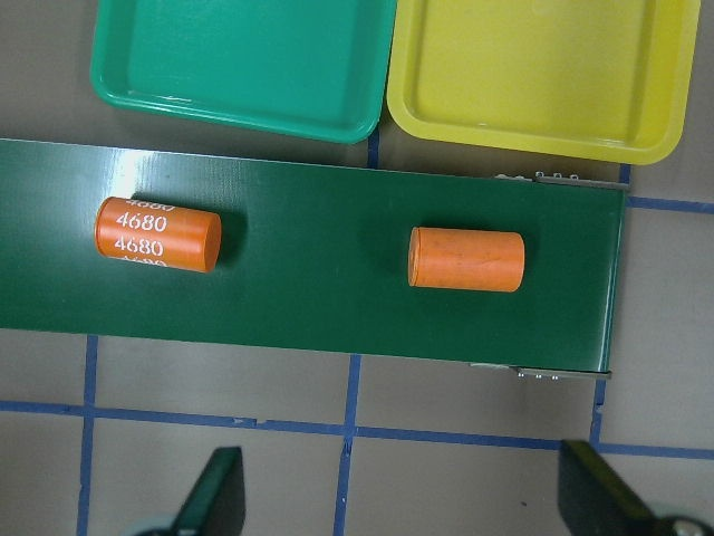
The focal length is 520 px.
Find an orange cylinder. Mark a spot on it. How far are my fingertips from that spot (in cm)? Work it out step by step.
Where the fingertips would meet: at (397, 455), depth ≈ 16.0 cm
Orange cylinder: at (140, 231), depth ≈ 38.6 cm
Forward = object depth - fingertip depth = 38.6 - 16.0 = 22.6 cm
Right of the fingertips ≈ -17.5 cm
Down from the fingertips ≈ -8.5 cm
Total distance = √(forward² + right² + down²) = √(22.6² + (-17.5)² + (-8.5)²) = 29.8 cm
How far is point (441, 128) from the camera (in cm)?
44.9
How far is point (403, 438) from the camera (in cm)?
50.0
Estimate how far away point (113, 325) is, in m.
0.42
